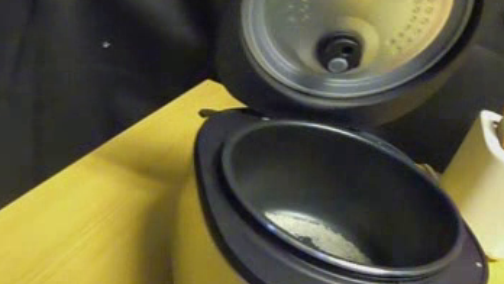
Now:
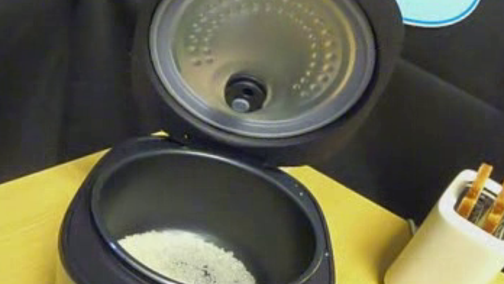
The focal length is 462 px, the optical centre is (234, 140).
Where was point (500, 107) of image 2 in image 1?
[494, 49]
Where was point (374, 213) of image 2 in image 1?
hidden
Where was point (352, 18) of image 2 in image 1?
out of view
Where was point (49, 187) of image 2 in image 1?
[87, 185]
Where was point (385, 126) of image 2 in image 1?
hidden
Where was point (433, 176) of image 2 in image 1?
[441, 122]
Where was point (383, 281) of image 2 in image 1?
hidden
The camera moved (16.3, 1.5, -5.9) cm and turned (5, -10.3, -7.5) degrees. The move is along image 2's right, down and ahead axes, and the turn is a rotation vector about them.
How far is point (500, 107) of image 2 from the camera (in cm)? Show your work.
In image 1: (494, 49)
Lens distortion: too large to triangulate
Depth by eye ≈ 70.2 cm
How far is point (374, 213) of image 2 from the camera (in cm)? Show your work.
In image 1: hidden, so can't triangulate
Depth by eye ≈ 76.5 cm
